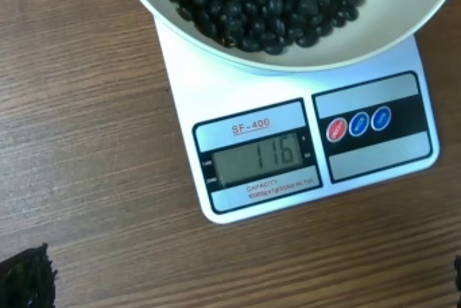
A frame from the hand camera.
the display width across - 21 millimetres
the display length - 52 millimetres
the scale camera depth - 262 millimetres
